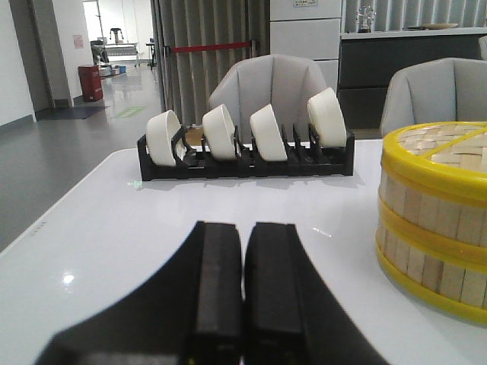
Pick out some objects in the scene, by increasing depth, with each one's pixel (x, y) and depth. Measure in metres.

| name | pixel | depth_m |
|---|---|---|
| yellow bamboo steamer | [431, 233] | 0.353 |
| white cup | [326, 115] | 0.685 |
| white cup | [268, 141] | 0.685 |
| white cup | [218, 127] | 0.699 |
| white cup | [160, 128] | 0.701 |
| black rack | [302, 160] | 0.720 |
| gray chair | [448, 89] | 1.054 |
| gray chair | [287, 83] | 1.515 |

